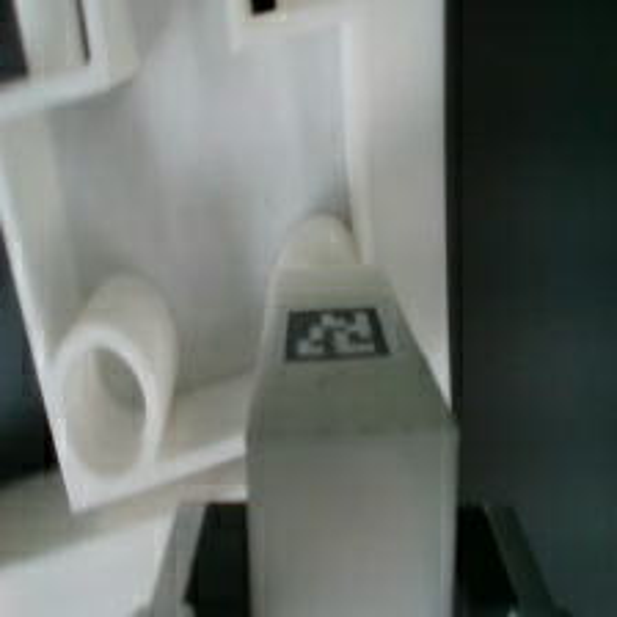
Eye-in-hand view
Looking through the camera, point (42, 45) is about 0.123 m away.
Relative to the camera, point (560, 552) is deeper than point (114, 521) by 0.051 m.
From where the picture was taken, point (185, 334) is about 0.157 m away.
